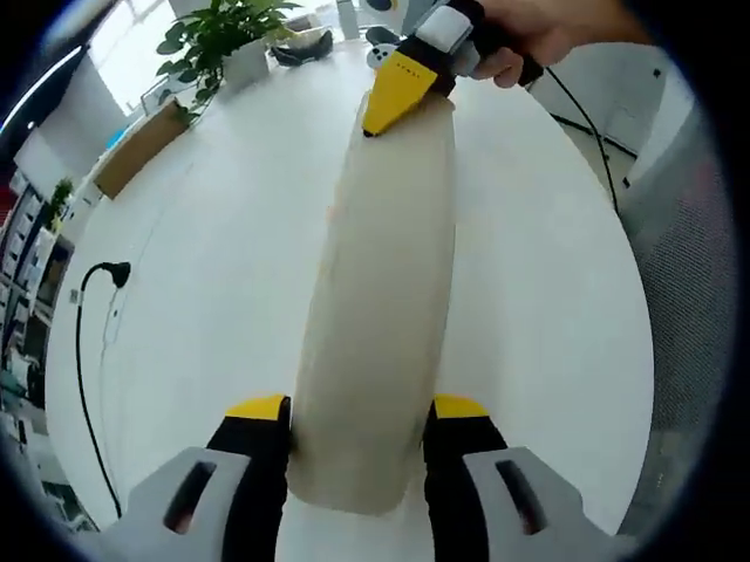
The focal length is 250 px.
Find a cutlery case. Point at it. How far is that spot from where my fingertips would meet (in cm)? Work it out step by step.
Where the fingertips would meet: at (363, 379), depth ≈ 12.4 cm
Cutlery case: at (381, 293), depth ≈ 8.8 cm
Ahead = object depth - fingertip depth = 8.8 - 12.4 = -3.6 cm
Right of the fingertips ≈ 0.7 cm
Down from the fingertips ≈ -4.7 cm
Total distance = sqrt(ahead^2 + right^2 + down^2) = sqrt((-3.6)^2 + 0.7^2 + (-4.7)^2) = 6.0 cm
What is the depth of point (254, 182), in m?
0.242
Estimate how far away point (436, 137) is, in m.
0.109
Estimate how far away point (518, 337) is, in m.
0.138
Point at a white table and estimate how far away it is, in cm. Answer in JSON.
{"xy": [211, 305], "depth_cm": 18.2}
